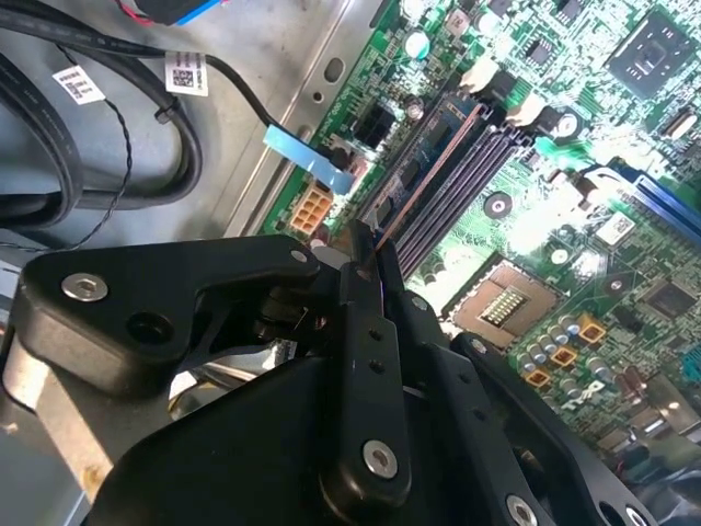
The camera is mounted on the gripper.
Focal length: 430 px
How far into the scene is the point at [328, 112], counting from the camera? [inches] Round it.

That's 6 in.

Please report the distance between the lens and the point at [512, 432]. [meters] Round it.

It's 0.10 m away.

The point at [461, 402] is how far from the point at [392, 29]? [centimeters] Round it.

I get 13 cm.

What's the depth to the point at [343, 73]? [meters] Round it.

Estimated at 0.16 m.

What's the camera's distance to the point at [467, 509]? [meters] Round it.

It's about 0.06 m away.

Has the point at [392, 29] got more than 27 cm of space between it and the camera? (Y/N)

N

